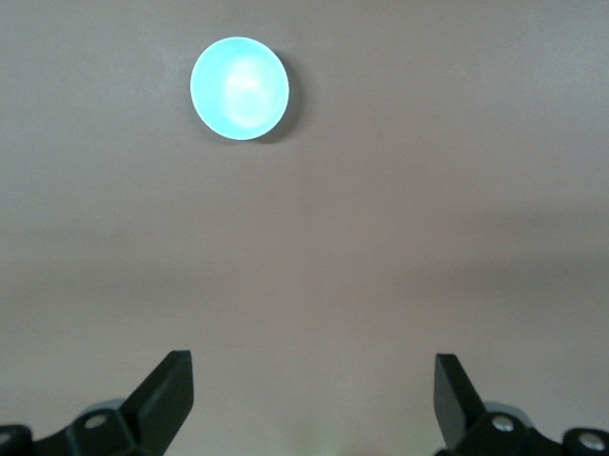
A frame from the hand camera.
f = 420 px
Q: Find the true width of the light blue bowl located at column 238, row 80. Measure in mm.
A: I'd estimate 119 mm.
